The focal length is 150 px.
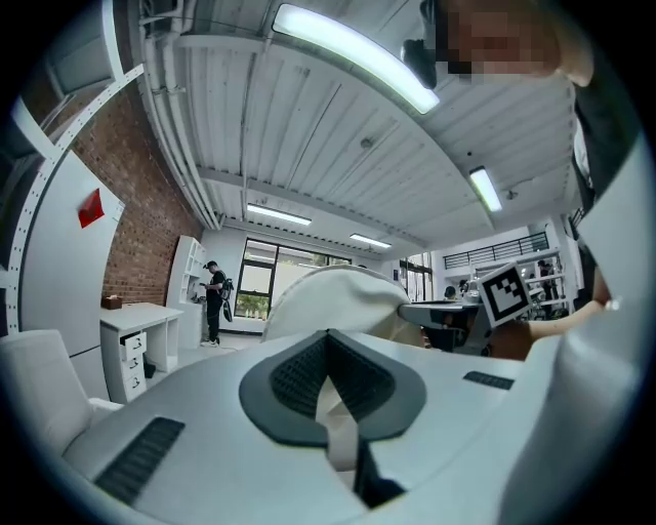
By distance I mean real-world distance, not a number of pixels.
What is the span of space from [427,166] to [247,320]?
177.96 inches

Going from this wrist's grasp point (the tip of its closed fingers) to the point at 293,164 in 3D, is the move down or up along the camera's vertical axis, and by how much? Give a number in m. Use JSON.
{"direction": "up", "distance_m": 1.321}

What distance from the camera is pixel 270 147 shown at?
1624 mm

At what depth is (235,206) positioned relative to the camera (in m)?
2.97

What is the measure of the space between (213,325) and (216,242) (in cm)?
200.0

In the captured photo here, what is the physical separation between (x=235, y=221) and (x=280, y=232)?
1.18m

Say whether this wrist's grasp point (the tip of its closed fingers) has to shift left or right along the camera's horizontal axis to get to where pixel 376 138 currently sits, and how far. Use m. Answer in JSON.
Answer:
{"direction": "right", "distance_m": 0.573}

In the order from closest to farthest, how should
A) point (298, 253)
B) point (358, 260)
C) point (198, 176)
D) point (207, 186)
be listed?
point (198, 176) → point (207, 186) → point (298, 253) → point (358, 260)

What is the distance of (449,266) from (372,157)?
6.30 meters

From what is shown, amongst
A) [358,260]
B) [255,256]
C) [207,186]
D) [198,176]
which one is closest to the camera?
[198,176]

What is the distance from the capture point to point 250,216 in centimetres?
342.1

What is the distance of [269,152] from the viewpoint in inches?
67.11

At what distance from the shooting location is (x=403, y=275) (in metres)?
5.54

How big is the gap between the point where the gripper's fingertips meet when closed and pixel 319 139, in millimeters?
1988

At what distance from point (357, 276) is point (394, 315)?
0.297ft

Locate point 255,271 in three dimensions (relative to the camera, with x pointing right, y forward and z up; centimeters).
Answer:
(-180.5, 385.6, -36.9)

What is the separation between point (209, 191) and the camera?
7.837 feet

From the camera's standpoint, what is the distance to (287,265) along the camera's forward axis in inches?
168.67

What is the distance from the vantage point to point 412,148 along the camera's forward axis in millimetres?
1443

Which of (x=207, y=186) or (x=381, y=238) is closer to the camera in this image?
(x=207, y=186)

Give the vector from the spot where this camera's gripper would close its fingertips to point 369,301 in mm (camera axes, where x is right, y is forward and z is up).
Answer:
(64, 129, -19)

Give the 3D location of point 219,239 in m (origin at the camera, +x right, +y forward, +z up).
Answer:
(-2.562, 3.363, 0.434)

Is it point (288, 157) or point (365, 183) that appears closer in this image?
point (288, 157)

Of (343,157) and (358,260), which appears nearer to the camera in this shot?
(343,157)

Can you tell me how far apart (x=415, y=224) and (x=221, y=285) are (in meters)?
4.08

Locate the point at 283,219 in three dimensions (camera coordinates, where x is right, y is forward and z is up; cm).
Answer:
(-96.1, 349.8, 87.1)

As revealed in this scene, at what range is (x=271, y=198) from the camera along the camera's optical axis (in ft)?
8.79
